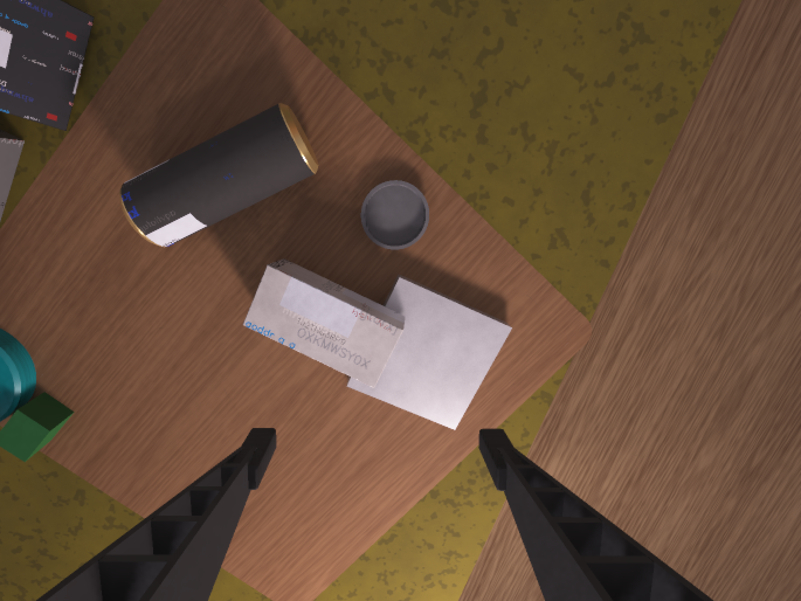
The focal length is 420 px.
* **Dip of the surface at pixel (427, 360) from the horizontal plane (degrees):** 0
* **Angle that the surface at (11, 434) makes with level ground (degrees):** 0
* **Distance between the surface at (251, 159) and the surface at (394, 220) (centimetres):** 12.1
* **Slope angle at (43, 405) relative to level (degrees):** 90
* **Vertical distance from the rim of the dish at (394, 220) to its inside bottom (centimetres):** 0.7
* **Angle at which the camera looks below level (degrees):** 73
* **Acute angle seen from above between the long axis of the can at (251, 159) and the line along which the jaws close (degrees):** 26
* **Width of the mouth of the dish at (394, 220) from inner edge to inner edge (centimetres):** 4.9
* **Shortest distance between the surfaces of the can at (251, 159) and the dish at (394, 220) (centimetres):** 4.3
